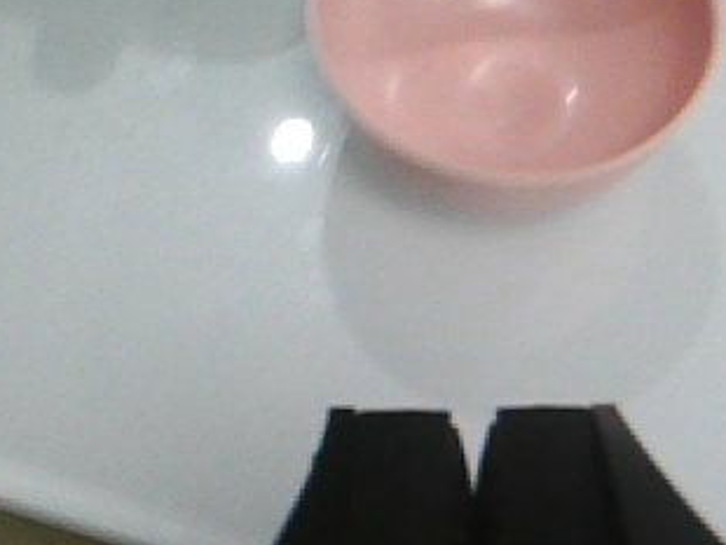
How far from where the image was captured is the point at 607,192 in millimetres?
402

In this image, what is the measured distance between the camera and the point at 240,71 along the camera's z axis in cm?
42.5

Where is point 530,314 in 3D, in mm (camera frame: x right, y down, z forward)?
(55, 14, 379)

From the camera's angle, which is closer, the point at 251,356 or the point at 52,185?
the point at 251,356

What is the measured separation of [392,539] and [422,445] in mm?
15

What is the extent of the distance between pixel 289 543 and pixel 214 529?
264 millimetres

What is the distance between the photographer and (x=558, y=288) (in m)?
0.384

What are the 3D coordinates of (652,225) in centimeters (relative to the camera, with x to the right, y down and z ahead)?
(10.1, -1.6, 39.5)

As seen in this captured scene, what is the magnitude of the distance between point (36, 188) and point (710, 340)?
0.232 meters

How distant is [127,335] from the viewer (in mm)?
376

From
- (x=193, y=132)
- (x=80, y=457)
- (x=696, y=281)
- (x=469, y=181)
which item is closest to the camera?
(x=469, y=181)

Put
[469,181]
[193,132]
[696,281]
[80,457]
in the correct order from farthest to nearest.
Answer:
[193,132] → [696,281] → [80,457] → [469,181]

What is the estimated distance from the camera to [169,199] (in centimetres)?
40.0

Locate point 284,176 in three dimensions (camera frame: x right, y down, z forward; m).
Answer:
(-0.027, -0.034, 0.405)

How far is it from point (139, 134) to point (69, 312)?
7.1 centimetres

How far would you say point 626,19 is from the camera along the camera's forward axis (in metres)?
0.408

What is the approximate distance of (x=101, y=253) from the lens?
390mm

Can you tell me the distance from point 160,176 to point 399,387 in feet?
0.370

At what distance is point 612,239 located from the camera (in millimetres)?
392

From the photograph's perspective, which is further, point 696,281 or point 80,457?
point 696,281

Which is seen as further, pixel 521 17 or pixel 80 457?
pixel 521 17

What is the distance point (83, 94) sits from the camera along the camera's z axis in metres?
0.420

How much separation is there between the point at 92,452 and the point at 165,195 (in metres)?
0.091
